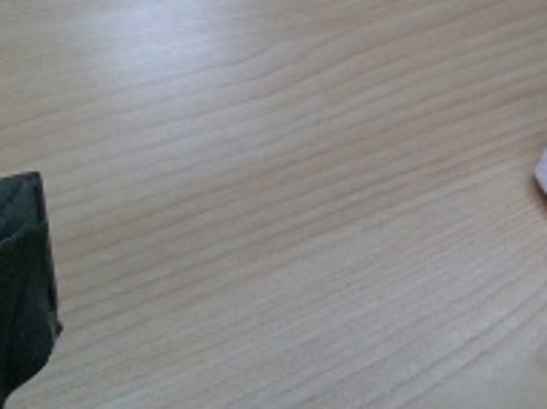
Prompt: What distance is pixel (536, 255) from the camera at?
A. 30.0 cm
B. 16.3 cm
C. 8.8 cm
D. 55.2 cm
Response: B

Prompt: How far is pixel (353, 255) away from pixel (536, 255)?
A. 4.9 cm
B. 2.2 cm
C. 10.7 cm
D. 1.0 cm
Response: A

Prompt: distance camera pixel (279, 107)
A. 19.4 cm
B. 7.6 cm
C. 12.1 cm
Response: A

